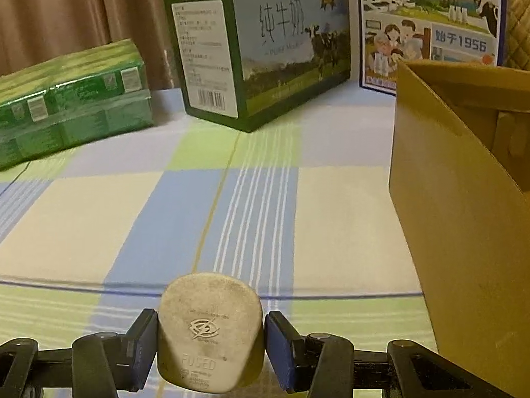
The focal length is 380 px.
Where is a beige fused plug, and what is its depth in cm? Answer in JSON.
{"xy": [211, 317], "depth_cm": 13.3}
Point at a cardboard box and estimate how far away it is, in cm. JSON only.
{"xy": [259, 37], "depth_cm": 41.2}
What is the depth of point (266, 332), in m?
0.13
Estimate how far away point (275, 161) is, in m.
0.41
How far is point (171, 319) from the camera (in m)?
0.14
